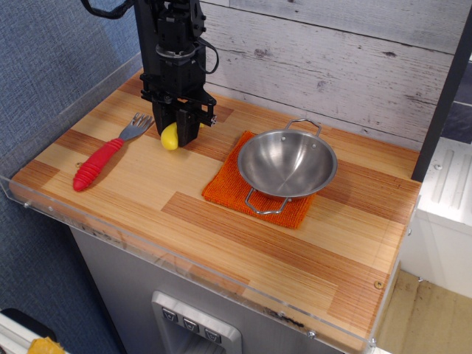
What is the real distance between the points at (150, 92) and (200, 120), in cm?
7.5
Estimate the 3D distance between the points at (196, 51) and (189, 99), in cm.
5.0
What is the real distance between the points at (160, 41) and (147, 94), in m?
0.082
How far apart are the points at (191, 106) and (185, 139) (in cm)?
4.1
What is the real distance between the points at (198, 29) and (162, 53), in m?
0.044
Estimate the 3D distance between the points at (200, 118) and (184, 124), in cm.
2.0
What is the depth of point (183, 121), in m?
0.494
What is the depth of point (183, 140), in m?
0.512
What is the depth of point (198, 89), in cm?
49.4
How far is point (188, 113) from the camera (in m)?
0.484
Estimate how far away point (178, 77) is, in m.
0.468
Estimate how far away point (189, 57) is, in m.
0.458
